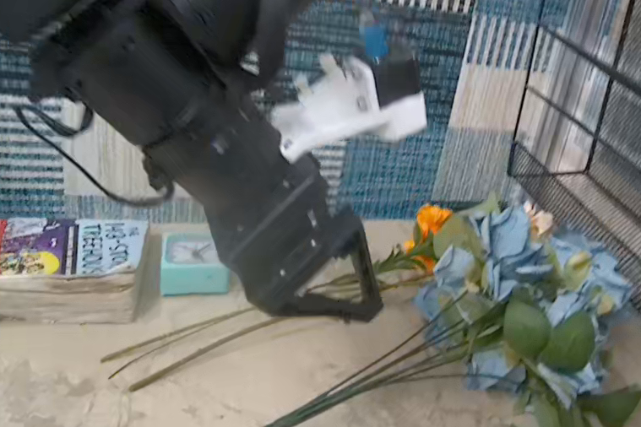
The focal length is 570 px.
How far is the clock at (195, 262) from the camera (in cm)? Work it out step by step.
True span ≈ 6.3 cm
Edges: (195, 231), (195, 294)
Span in the image = 294 - 231 = 63 px
Distance = focal length × true span / span in the image = 570 × 6.3 / 63 = 57.0 cm
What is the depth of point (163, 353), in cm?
47.0
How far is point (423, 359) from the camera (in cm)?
51.8
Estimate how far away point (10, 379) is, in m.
0.419
